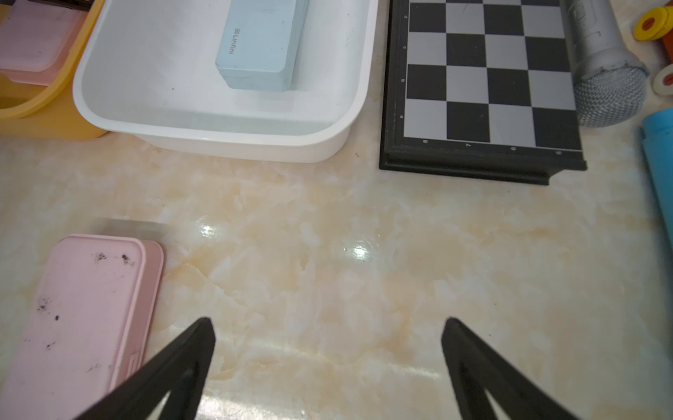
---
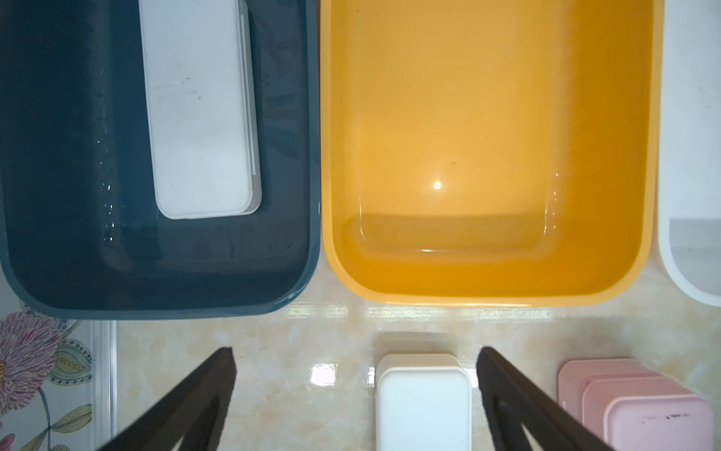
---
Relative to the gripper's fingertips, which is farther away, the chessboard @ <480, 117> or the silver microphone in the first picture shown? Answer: silver microphone
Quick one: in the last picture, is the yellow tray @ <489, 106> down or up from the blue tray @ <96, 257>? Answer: up
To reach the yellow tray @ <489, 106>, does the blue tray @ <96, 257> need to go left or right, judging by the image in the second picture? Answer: right
